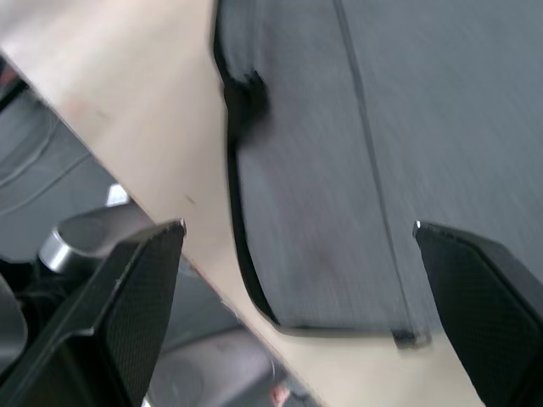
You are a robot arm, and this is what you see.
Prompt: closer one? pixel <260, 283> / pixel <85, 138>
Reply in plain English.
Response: Going with pixel <260, 283>.

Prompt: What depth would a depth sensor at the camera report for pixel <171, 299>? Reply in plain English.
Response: 3.5 inches.

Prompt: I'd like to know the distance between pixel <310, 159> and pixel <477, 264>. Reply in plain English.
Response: Roughly 5.4 inches.

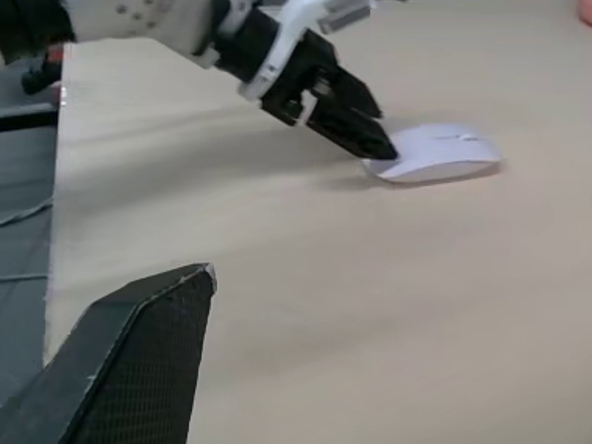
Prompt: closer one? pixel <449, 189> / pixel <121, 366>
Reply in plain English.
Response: Going with pixel <121, 366>.

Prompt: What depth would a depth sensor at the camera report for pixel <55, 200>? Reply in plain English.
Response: 16.5 inches.

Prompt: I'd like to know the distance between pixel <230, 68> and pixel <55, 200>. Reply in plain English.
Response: Roughly 5.7 inches.

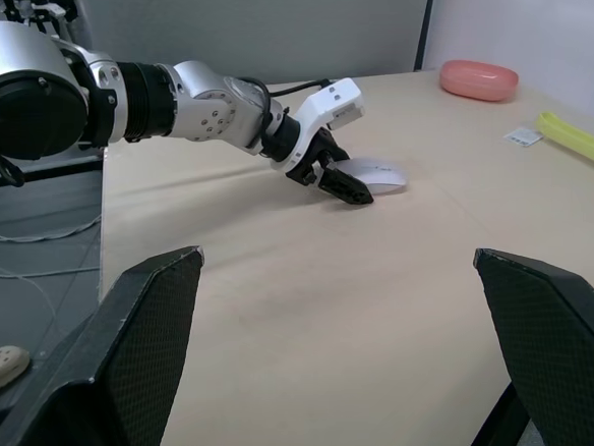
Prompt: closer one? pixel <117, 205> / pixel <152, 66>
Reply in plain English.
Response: Going with pixel <152, 66>.

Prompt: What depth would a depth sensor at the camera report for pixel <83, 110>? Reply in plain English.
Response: 10.1 inches.

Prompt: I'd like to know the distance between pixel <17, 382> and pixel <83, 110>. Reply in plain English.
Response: Roughly 41.2 inches.

